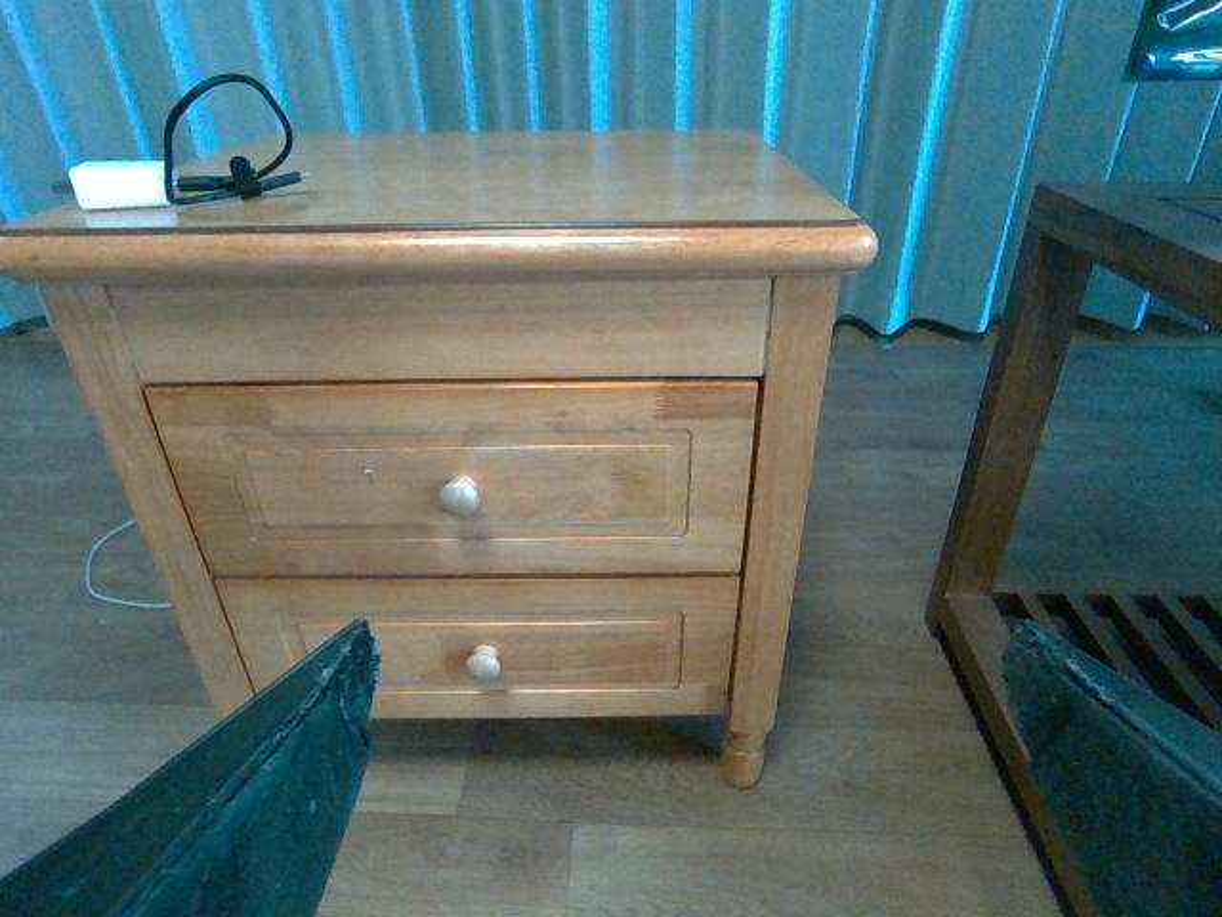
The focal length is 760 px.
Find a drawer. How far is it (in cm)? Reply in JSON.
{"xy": [596, 476], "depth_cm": 48.7}
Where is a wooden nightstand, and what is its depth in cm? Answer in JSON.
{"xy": [478, 392], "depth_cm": 45.4}
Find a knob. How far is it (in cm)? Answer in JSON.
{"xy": [482, 663], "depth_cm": 55.6}
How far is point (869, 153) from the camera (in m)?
1.519
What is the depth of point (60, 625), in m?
0.881
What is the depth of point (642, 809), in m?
0.664
